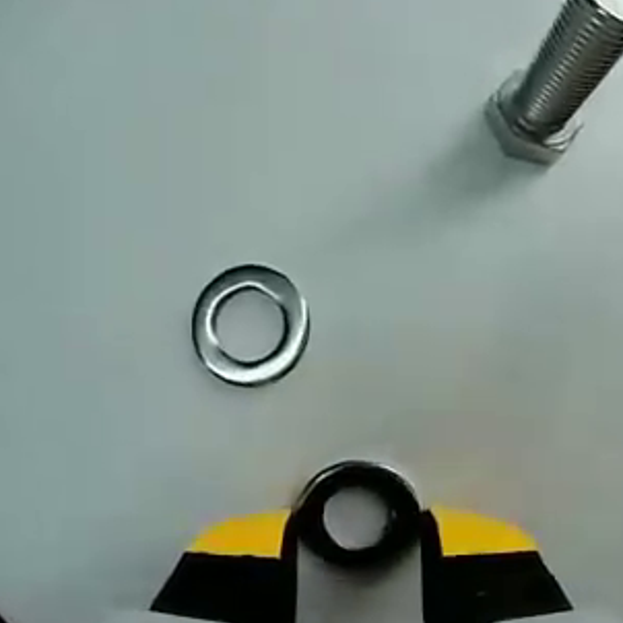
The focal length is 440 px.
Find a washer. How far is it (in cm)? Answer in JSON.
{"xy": [263, 279], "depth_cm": 13.0}
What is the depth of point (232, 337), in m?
0.129
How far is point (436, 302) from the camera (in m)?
0.129
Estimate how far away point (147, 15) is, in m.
0.141
